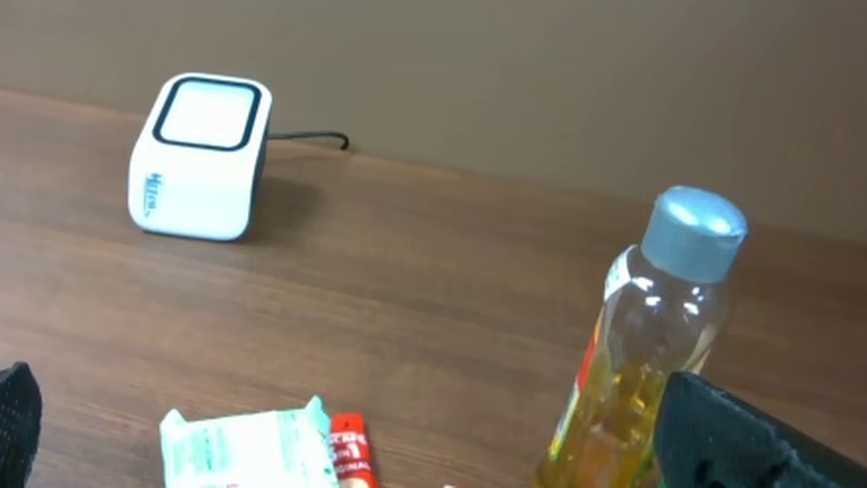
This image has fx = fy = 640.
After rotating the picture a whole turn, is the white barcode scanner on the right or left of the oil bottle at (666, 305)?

Left.

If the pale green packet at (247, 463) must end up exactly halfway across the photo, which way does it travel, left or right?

Right.

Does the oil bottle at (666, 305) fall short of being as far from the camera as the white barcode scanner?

Yes.

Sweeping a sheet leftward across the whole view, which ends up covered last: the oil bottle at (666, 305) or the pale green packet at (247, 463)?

The pale green packet.

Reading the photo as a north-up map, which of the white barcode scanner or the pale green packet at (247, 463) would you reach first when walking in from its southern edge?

The pale green packet.

